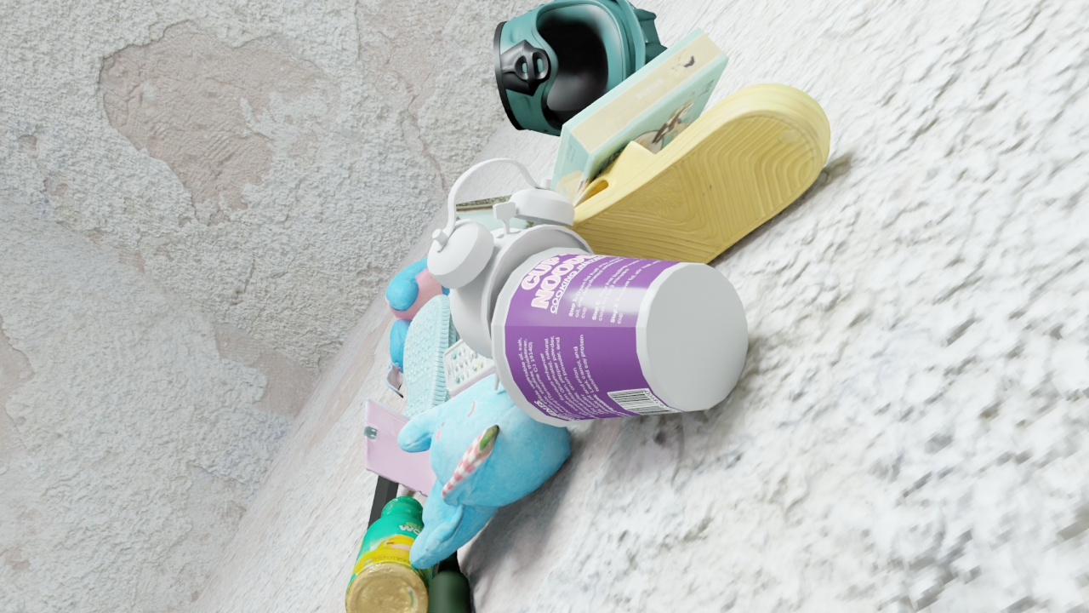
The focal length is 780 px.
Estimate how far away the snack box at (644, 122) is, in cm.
67.7
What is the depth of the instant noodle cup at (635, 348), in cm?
48.4
